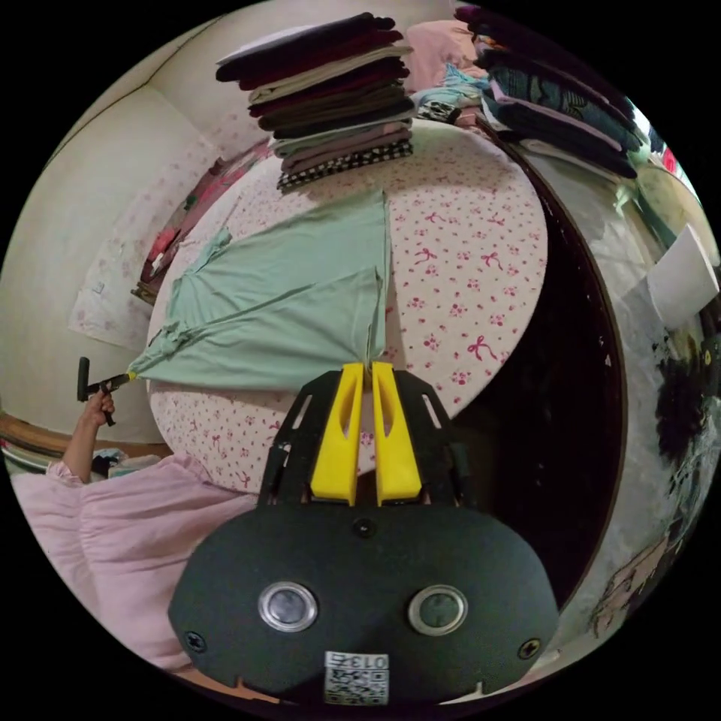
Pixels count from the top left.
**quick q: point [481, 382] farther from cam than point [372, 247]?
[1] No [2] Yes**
1

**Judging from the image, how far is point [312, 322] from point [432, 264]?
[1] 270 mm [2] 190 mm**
2

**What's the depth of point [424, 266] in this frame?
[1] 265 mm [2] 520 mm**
1

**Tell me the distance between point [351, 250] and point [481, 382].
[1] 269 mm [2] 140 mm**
1

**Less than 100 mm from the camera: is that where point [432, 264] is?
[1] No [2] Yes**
1

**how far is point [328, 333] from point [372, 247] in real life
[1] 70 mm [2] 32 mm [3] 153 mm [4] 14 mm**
3

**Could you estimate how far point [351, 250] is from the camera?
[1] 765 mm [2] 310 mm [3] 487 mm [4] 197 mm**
2

